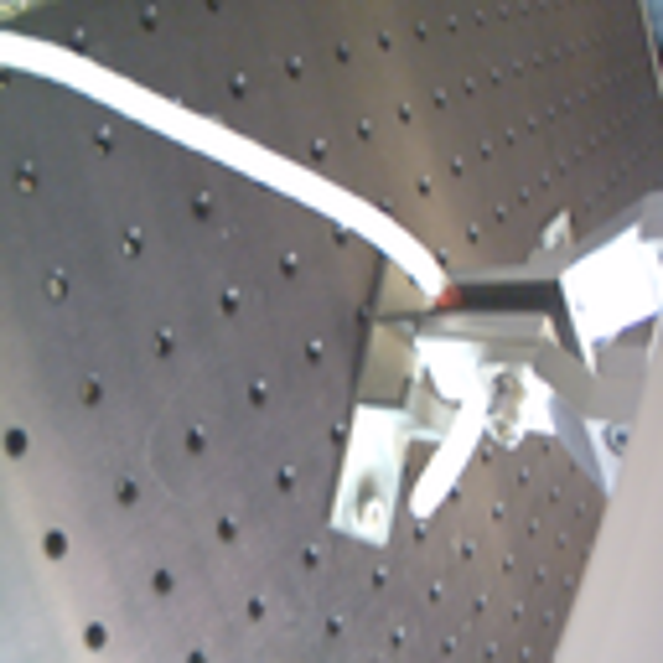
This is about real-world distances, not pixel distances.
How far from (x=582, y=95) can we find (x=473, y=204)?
0.495 feet

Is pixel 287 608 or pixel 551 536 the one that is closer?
pixel 287 608

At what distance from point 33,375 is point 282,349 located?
82 mm

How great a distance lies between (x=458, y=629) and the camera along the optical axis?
23.4 cm

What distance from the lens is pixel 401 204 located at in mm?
219

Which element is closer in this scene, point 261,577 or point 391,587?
point 261,577

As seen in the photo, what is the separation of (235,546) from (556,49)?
0.291 meters

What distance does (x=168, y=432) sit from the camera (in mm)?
159

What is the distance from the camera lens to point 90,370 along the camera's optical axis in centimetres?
14.6

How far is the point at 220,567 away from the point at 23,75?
0.129 m

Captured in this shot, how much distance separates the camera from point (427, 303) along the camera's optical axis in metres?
0.222

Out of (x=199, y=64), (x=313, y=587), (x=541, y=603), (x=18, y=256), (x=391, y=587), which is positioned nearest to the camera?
(x=18, y=256)

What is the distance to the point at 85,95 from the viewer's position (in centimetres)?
14.6

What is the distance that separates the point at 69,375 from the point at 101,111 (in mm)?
59

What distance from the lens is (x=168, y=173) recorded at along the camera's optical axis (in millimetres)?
162

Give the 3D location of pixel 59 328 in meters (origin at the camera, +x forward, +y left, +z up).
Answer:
(0.141, 0.075, 0.000)

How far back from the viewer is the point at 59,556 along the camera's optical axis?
0.458ft

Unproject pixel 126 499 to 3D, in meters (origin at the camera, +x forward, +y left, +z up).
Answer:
(0.154, 0.060, -0.038)

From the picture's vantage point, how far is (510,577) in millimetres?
259

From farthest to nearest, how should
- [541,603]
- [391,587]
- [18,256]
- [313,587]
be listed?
[541,603] > [391,587] > [313,587] > [18,256]

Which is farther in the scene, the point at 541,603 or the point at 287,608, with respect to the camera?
the point at 541,603

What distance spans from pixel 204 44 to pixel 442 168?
115mm

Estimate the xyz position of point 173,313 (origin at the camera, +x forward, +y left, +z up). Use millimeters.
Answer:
(162, 47, 4)
